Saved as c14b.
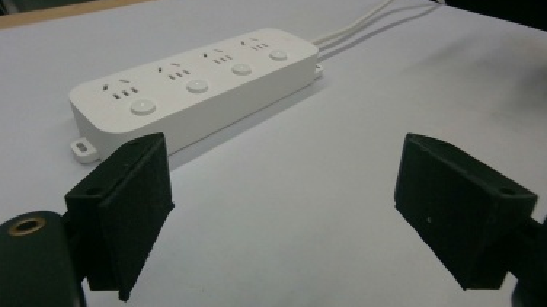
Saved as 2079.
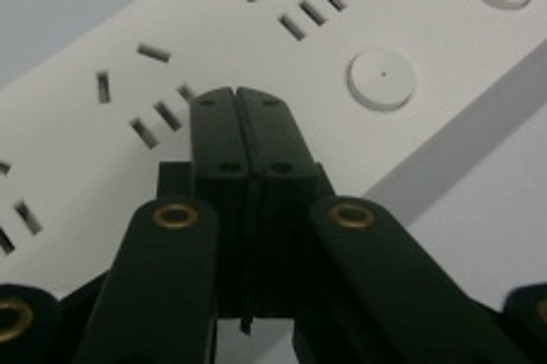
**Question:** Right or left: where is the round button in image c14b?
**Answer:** left

